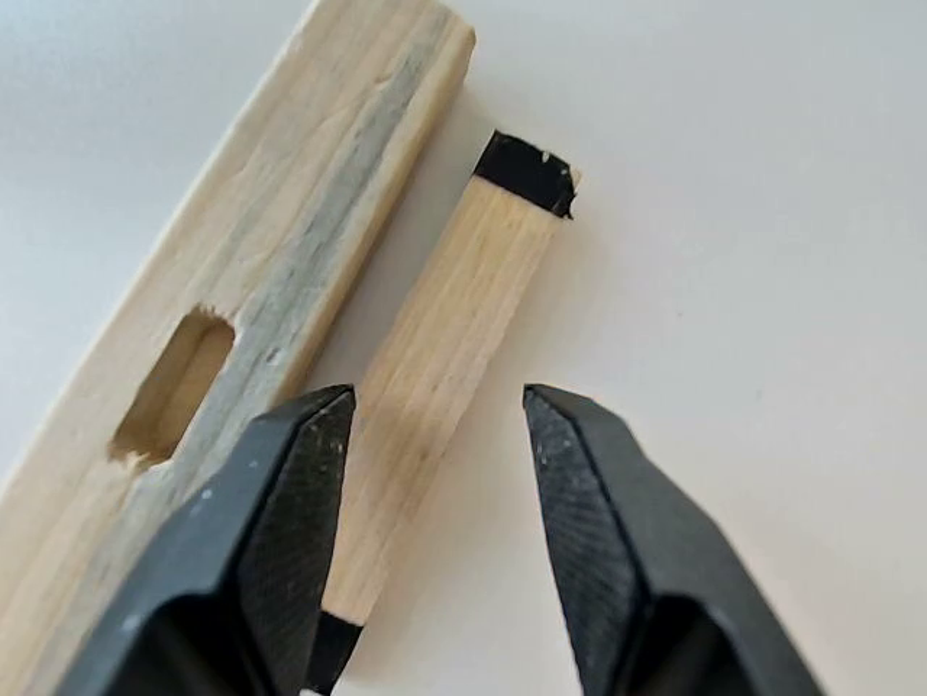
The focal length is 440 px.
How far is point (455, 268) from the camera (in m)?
0.109
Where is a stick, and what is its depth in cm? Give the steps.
Position in the image: (426, 370)
Edge pixels: (361, 387), (452, 432)
Span in the image = √((452 − 361)² + (432 − 387)²) = 102 px
Real span ≈ 2.4 cm
Distance = focal length × real span / span in the image = 440 × 2.4 / 102 = 10.4 cm
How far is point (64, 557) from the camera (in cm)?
8.2
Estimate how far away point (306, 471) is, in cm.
7.4
